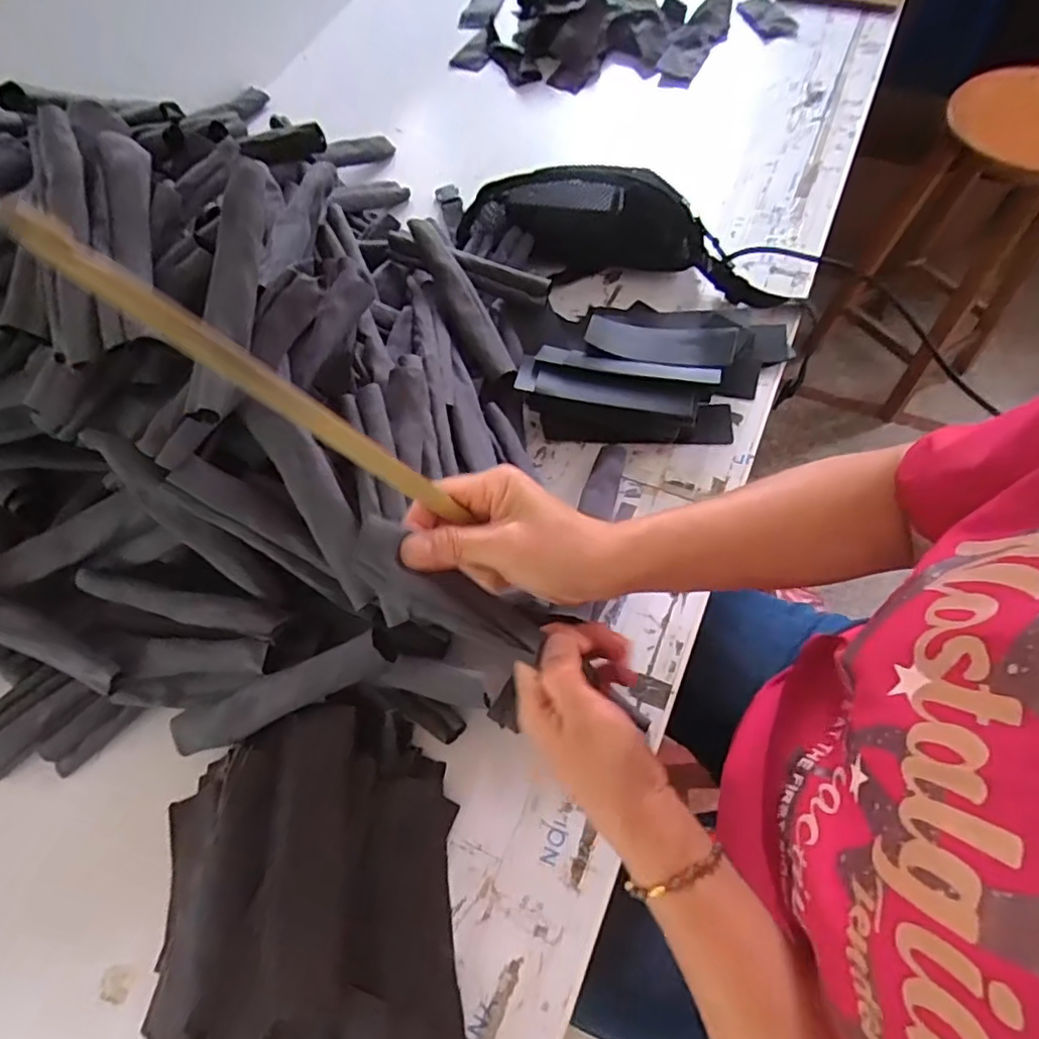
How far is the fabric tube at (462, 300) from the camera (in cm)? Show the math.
Edges: (415, 218), (498, 379)
Actual size ≈ 18.3 cm
Size in pixels = √((498 - 415)² + (379 - 218)²) = 181 px
Focal length ≈ 620 px
Depth = focal length · actual size / size in pixels = 620 · 18.3 / 181 = 62.7 cm
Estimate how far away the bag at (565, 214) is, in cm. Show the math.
Edges: (456, 229), (703, 229)
Actual size ≈ 28.8 cm
Size in pixels = 703 - 456 = 247 px
Depth = focal length · actual size / size in pixels = 620 · 28.8 / 247 = 72.3 cm
